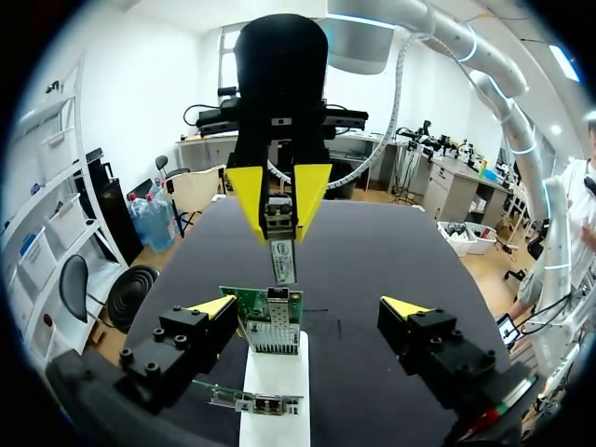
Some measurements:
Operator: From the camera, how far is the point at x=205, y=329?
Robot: about 6.8 centimetres
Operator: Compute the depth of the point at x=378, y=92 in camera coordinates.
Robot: about 216.7 centimetres
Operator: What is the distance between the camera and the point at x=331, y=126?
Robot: about 14.6 centimetres
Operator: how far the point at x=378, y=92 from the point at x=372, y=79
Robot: about 21.9 centimetres
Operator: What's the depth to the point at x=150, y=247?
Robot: about 139.9 centimetres
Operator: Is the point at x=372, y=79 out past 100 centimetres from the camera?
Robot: yes
